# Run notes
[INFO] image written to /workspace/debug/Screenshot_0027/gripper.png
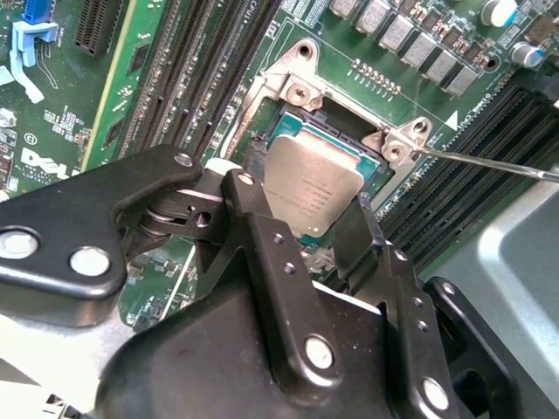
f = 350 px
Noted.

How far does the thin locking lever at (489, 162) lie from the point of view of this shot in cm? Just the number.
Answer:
11.0
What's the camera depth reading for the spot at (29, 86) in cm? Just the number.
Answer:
11.8
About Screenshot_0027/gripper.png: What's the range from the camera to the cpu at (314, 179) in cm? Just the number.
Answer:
14.6
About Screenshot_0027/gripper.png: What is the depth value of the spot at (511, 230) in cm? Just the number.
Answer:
16.1
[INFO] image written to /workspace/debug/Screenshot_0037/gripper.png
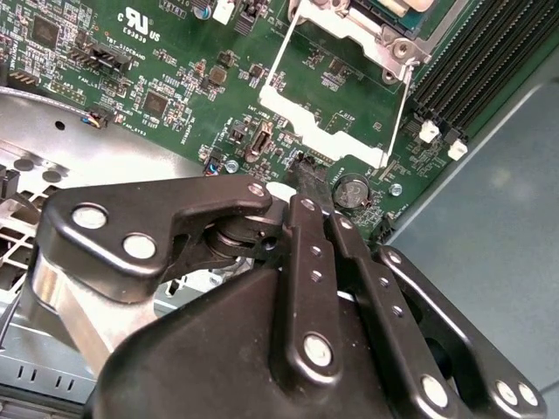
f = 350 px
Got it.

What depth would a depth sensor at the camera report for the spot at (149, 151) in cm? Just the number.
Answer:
21.5
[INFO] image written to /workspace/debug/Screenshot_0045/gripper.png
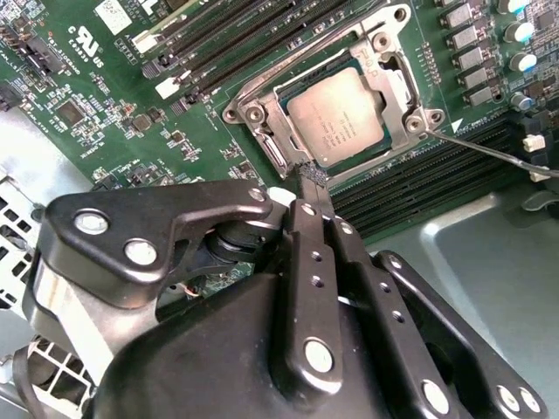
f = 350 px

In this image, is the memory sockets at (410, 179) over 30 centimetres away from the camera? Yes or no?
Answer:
no
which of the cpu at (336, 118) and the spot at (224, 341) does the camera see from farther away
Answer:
cpu at (336, 118)
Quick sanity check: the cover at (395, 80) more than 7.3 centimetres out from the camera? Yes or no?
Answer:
yes
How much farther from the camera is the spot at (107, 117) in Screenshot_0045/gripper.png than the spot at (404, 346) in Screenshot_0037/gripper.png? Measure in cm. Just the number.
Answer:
11.0
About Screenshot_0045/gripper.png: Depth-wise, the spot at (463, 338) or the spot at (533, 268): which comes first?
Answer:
spot at (463, 338)
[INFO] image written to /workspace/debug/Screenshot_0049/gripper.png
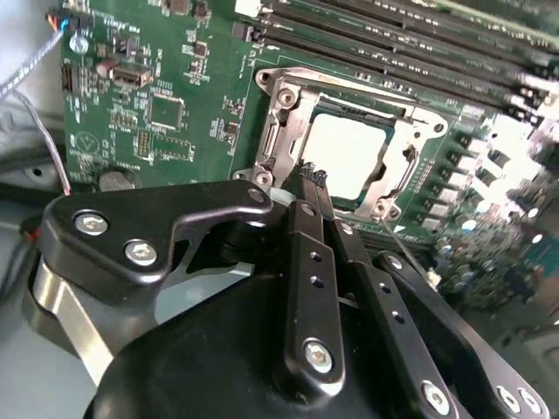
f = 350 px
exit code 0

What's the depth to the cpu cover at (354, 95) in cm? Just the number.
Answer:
17.1
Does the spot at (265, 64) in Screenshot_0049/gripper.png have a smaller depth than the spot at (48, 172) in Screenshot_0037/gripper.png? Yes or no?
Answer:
yes
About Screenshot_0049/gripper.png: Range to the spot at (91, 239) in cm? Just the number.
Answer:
6.8
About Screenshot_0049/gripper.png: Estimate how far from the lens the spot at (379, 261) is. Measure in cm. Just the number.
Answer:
11.8
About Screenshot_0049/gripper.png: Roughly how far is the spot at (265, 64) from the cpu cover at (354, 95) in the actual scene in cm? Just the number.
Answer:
4.6
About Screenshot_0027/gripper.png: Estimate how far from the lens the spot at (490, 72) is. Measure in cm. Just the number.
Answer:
12.9
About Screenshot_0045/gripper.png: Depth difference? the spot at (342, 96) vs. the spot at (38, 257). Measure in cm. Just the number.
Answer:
9.7
